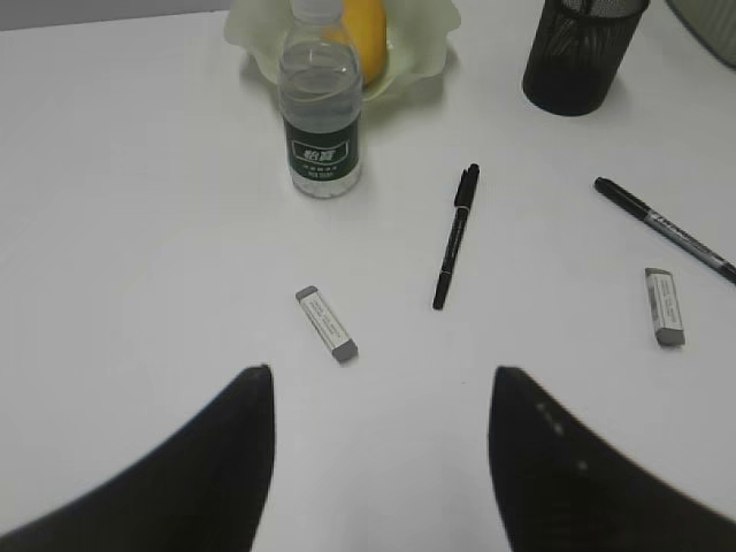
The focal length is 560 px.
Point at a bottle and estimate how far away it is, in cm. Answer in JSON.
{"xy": [320, 77], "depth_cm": 38.1}
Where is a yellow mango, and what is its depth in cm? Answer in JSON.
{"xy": [366, 39], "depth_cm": 50.2}
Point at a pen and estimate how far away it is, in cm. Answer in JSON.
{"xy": [468, 183], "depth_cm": 46.5}
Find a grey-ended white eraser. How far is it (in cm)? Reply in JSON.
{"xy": [320, 315], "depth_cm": 39.3}
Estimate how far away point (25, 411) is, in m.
0.363
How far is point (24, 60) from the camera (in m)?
0.564
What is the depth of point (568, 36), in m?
0.466
